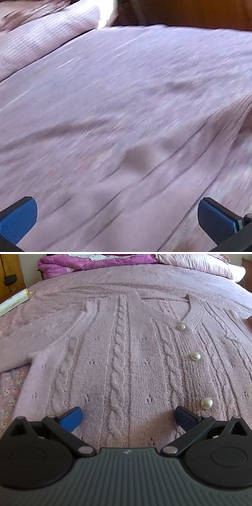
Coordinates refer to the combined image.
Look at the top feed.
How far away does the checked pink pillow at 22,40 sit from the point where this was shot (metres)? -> 0.969 m
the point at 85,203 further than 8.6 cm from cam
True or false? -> True
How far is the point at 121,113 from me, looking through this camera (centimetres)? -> 31.3 cm
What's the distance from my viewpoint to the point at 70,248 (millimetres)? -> 168 mm
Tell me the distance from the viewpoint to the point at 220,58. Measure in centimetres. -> 35.3 cm
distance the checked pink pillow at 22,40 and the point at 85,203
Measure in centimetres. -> 96.5 cm
